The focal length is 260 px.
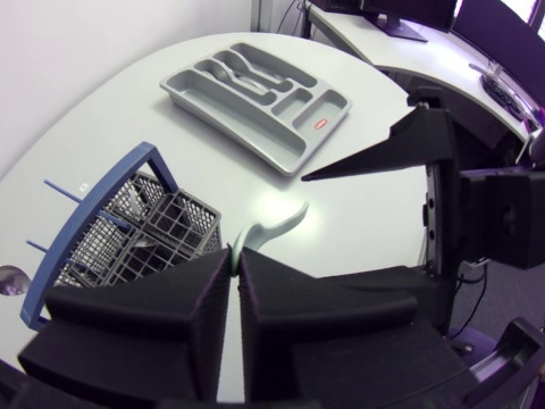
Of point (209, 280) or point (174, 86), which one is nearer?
point (209, 280)

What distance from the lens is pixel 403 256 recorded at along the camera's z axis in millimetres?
421

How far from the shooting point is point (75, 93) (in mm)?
495

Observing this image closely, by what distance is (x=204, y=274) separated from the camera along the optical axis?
0.07 metres

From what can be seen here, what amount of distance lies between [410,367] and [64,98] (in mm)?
774

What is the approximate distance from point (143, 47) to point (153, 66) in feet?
0.39

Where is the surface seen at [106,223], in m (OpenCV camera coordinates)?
(-0.196, 0.026, 0.260)

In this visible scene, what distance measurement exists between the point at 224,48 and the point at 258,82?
0.14 meters

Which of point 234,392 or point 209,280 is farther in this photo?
point 234,392

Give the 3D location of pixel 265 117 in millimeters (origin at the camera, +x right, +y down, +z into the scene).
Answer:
(-12, -172, 490)

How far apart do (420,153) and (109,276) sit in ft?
0.98

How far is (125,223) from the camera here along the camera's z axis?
0.26 meters

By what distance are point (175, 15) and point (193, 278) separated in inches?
36.59

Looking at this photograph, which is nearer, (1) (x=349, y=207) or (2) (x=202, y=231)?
(2) (x=202, y=231)

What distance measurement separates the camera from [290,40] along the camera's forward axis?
747 mm

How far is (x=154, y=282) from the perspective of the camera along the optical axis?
0.06 m

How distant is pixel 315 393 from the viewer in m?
0.03

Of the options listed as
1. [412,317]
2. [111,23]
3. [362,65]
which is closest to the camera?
[412,317]

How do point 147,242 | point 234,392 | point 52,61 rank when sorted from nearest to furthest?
point 147,242, point 234,392, point 52,61

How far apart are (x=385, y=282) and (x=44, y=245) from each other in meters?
0.52

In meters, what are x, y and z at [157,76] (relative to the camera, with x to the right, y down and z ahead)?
(-0.303, -0.343, 0.580)

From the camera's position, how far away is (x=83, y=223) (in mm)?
159

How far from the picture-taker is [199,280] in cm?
6.6
